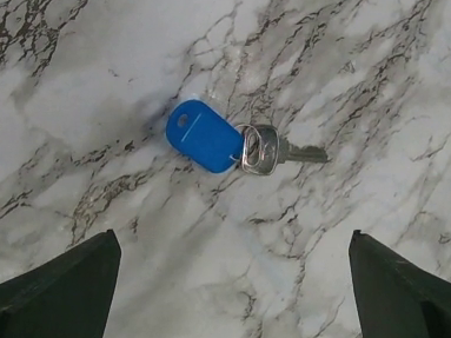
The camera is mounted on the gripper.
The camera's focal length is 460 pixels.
Is this statement false or true: the blue tag at (198, 132) is not to the right of the silver key at (266, 150)? True.
Interpolating halfway from the silver key at (266, 150) toward the blue tag at (198, 132), is the new point to the right or left of where you started? Left.
